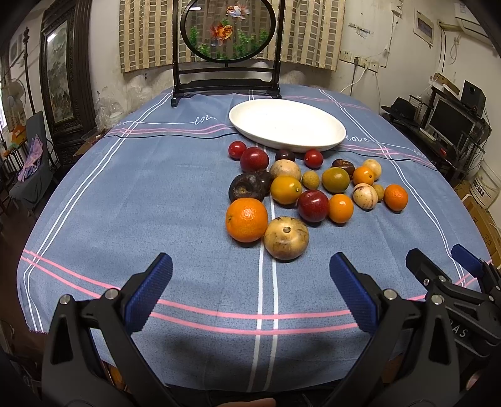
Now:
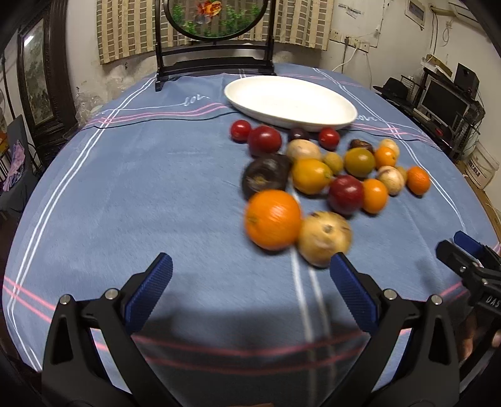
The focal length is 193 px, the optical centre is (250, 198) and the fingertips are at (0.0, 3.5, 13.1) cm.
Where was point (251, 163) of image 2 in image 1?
[238, 177]
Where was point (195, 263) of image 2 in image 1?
[187, 248]
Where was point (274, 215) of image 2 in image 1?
[244, 215]
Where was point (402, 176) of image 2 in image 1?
[376, 193]
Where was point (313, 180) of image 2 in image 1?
[286, 192]
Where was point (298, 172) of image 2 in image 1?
[275, 186]
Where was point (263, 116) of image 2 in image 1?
[257, 139]
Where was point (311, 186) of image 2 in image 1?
[284, 197]
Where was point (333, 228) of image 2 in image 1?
[291, 229]
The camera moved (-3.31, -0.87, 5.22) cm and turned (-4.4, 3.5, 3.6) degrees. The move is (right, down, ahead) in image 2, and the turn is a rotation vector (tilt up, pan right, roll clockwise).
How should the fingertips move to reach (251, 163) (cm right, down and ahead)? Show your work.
In image 1: (238, 177)
Lens distortion: small
Corrected for the turn = (238, 177) rotated by (4.4, -3.5, -3.6) degrees = (224, 163)
Shift in x = 224 - 251 = -27 px
Pixels from centre = 224 - 250 = -26 px
Depth = (focal length * move right - pixels from centre * move ahead) / shift = (193 * (-3.31) - (-26) * 5.22) / (-27) = (-638.83 - (-135.72)) / (-27) = -503.11 / (-27) = 18.6 cm
Right of the camera = (x - centre x) * depth / focal length = (251 - 250) * 18.6 / 193 = 0.1 cm
Down from the camera = (y - centre y) * depth / focal length = (163 - 198) * 18.6 / 193 = -3.4 cm
From the fingertips = (right, down, depth) - fingertips = (0.1, -3.4, 18.6) - (0.0, 3.5, 13.1) = (0.1, -6.9, 5.5) cm
Between the fingers? no
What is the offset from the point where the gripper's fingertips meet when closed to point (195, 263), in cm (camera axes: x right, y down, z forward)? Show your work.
In image 1: (187, 248)
Lens distortion: small
Corrected for the turn = (187, 248) rotated by (4.4, -3.5, -3.6) degrees = (178, 238)
Shift in y = 238 - 263 = -25 px
Pixels from centre = 238 - 198 = 40 px
Depth = (focal length * move down - pixels from centre * move ahead) / shift = (193 * (-0.87) - 40 * 5.22) / (-25) = (-167.91 - 208.8) / (-25) = -376.71 / (-25) = 15.1 cm
Right of the camera ≈ -4.6 cm
Down from the camera ≈ 5.5 cm
From the fingertips = (right, down, depth) - fingertips = (-4.6, 5.5, 15.1) - (0.0, 3.5, 13.1) = (-4.6, 2.0, 2.0) cm
Between the fingers? no
